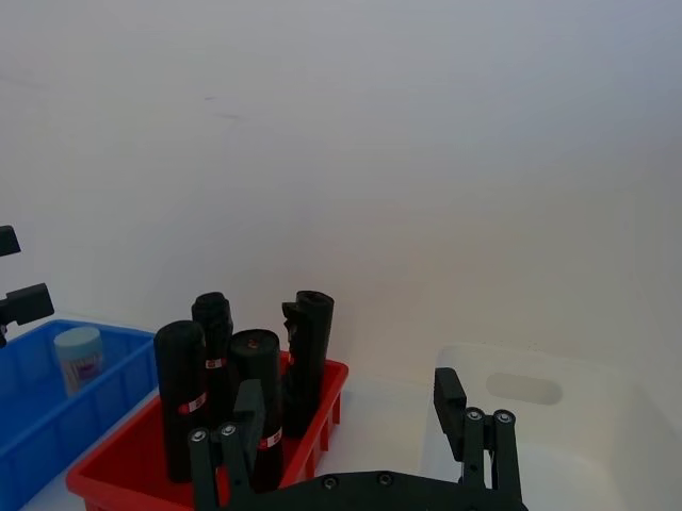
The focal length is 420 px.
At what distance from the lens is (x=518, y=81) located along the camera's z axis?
444mm

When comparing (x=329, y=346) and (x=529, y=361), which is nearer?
(x=529, y=361)

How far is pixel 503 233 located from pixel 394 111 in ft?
0.632

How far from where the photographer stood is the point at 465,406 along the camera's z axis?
149mm

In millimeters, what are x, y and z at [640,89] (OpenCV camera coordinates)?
(299, -165, 412)

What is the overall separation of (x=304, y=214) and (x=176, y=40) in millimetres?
285

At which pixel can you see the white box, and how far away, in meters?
(564,421), 0.440 meters

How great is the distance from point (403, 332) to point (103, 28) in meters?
0.588

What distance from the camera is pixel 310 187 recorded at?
0.553 meters

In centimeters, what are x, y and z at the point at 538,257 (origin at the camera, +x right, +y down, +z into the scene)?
(23.2, 0.1, 48.7)

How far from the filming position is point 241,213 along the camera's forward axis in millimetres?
595

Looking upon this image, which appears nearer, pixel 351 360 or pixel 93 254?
pixel 351 360

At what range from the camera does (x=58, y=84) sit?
0.620 meters

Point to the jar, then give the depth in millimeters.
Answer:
(80,359), 504 millimeters

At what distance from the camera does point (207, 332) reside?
442mm

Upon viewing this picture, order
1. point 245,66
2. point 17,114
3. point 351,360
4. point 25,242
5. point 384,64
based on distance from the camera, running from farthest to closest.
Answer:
point 25,242 > point 17,114 > point 351,360 > point 245,66 > point 384,64

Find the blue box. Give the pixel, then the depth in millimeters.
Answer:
(37,432), 385 millimeters

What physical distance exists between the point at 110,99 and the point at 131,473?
0.500 meters

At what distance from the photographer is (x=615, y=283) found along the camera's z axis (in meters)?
0.469

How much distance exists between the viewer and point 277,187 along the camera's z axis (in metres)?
0.568
